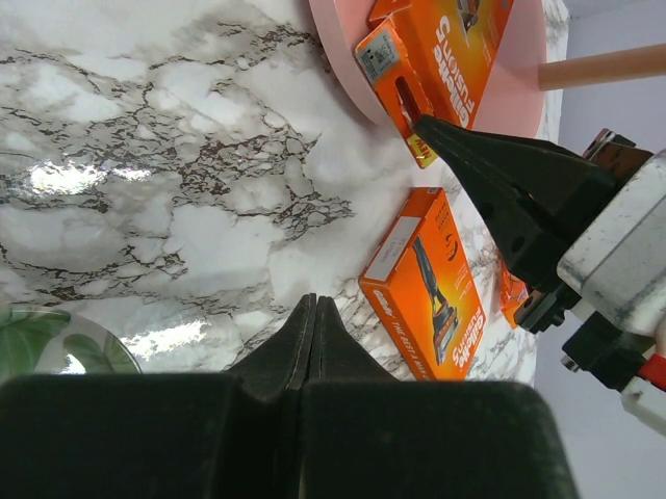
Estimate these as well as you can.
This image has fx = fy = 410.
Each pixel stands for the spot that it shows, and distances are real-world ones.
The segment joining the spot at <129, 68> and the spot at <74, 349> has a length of four inches.
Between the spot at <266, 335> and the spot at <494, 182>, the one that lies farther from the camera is the spot at <266, 335>.
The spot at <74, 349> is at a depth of six inches.
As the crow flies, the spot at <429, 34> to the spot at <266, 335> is seven inches.
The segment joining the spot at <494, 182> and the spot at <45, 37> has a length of seven inches.
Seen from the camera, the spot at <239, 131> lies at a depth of eight inches.
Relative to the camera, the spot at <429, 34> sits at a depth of eight inches.
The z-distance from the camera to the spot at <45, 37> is five inches.
